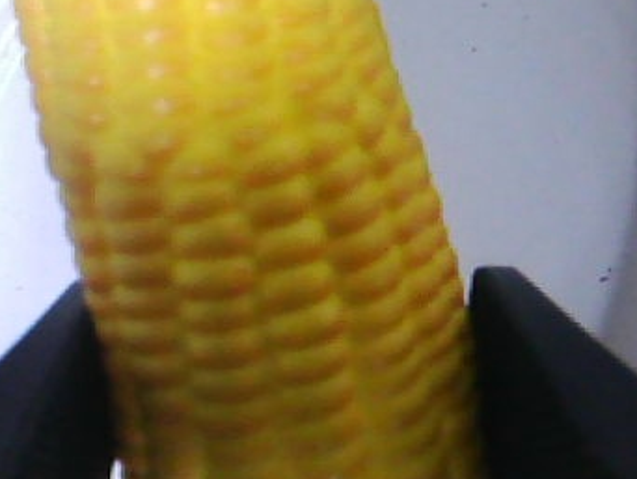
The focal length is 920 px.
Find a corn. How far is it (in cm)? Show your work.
Location: (235, 153)
Edges: (61, 191), (407, 106)
Size in the image = sqrt((407 - 61)^2 + (191 - 106)^2) = 356 px
Physical size: about 3.9 cm
Depth = focal length * physical size / size in the image = 920 * 3.9 / 356 = 10.1 cm
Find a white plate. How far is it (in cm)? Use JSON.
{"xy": [600, 107], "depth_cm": 16.2}
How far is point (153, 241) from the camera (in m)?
0.096
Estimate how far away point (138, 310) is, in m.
0.103
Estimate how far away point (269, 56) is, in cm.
9.6
